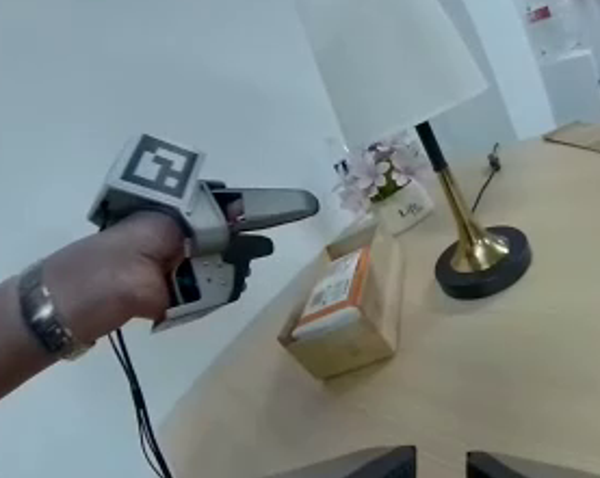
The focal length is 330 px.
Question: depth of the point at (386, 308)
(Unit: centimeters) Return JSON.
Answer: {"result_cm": 37.5}

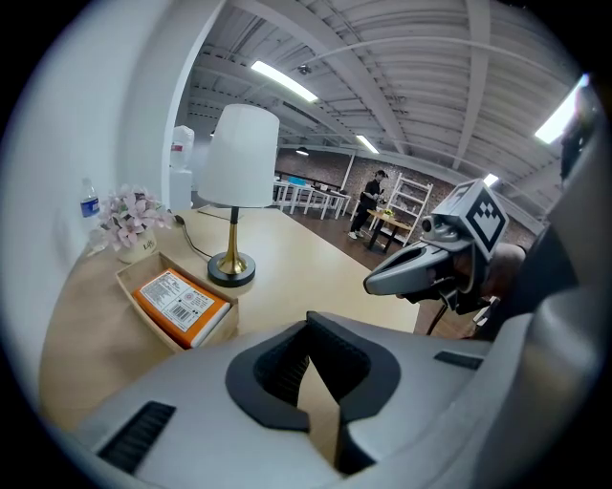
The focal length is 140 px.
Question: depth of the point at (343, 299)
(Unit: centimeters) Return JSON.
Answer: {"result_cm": 39.9}

